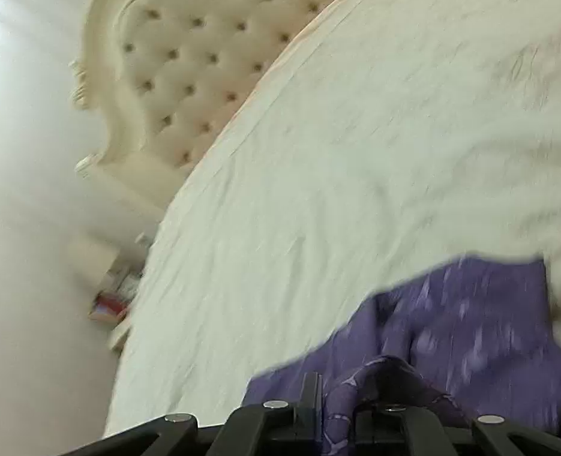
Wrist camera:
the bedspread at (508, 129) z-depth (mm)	404
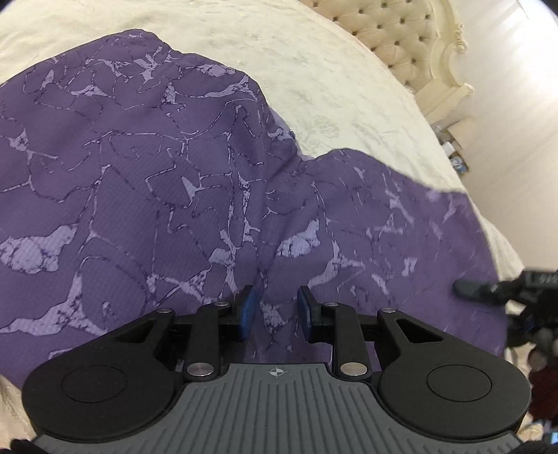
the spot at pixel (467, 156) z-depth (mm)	1388
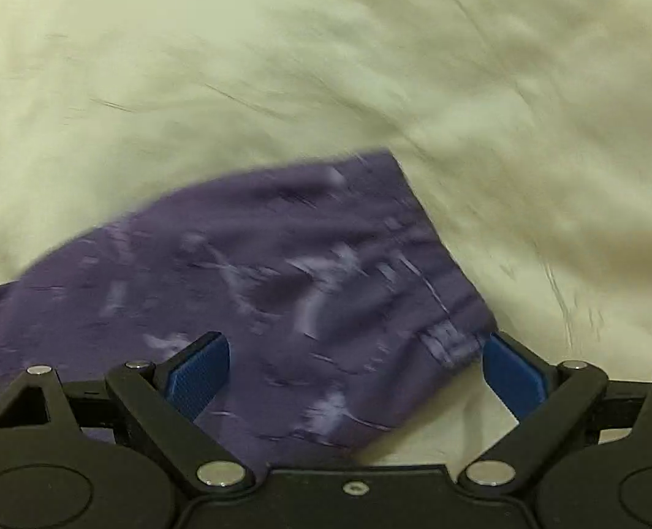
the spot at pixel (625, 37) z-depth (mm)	178
